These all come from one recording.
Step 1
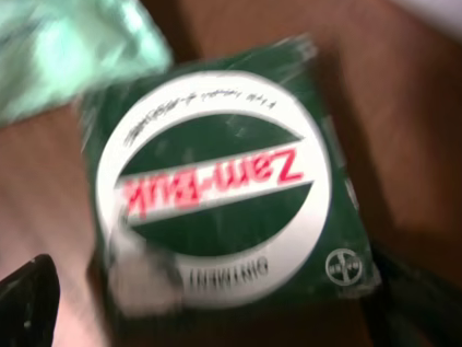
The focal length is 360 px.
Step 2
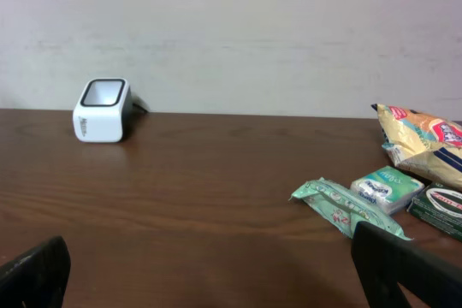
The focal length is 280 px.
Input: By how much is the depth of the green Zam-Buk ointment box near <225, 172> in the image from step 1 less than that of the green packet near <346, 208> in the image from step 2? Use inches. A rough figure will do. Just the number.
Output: 8
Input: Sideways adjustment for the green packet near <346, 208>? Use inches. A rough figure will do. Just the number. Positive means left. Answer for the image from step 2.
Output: -6
